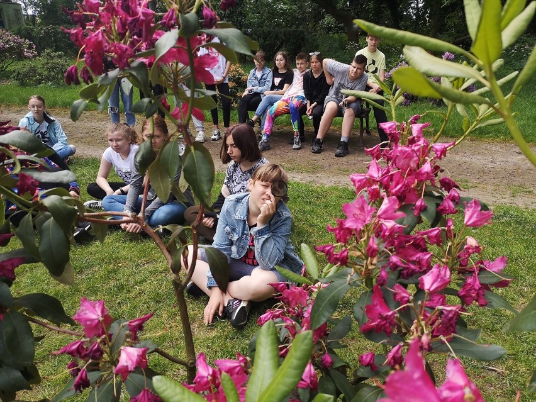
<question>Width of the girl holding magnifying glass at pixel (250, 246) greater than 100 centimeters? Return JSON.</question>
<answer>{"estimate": false}</answer>
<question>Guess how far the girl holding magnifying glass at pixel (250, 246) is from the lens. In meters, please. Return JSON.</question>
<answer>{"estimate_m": 4.325}</answer>
